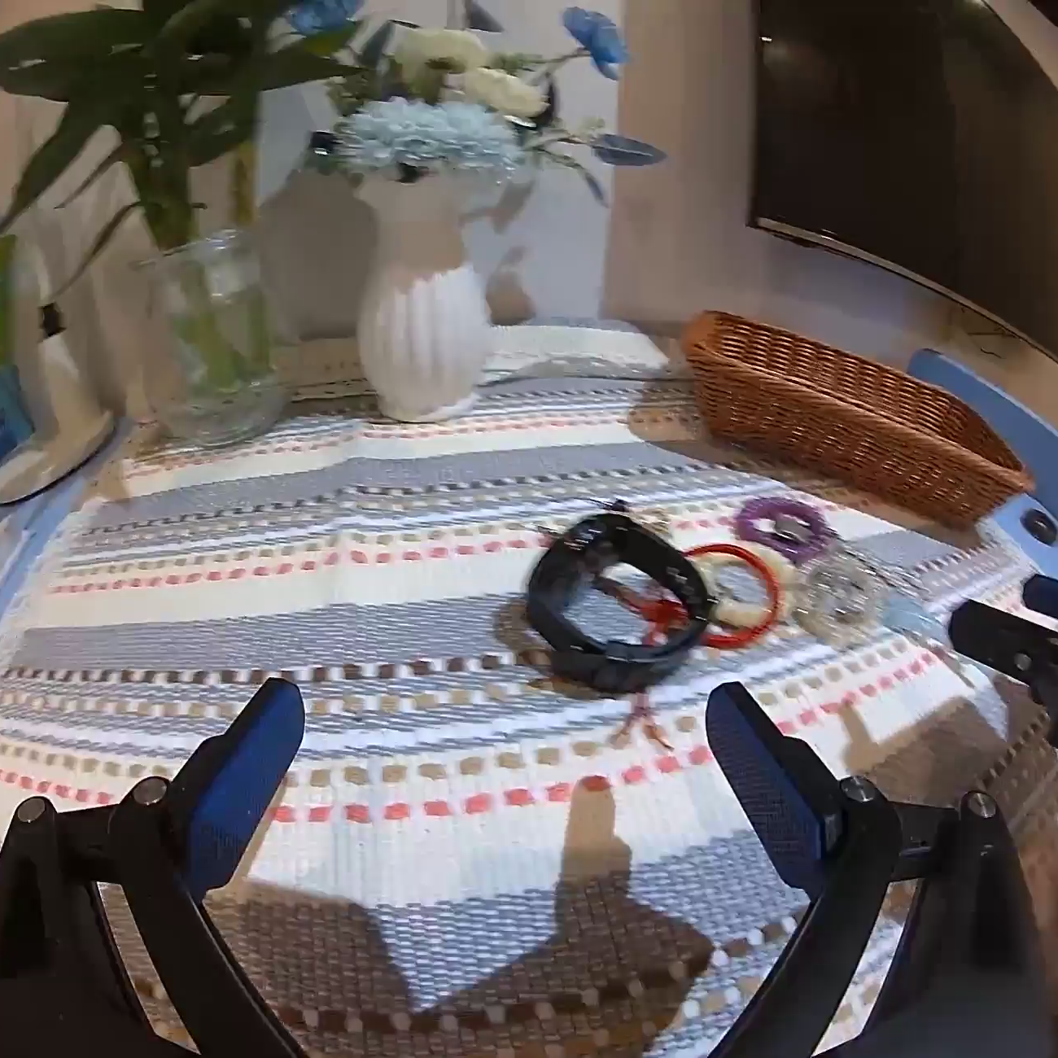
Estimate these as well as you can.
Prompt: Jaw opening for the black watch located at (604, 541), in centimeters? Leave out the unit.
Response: 6.2

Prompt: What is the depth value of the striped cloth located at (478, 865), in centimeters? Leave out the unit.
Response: 12.3

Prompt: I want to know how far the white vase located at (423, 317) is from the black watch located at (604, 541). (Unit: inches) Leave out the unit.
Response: 7.5

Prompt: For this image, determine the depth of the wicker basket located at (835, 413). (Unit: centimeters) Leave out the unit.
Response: 24.8

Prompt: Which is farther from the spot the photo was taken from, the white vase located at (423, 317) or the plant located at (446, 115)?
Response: white vase

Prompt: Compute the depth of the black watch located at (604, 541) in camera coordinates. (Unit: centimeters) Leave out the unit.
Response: 18.9

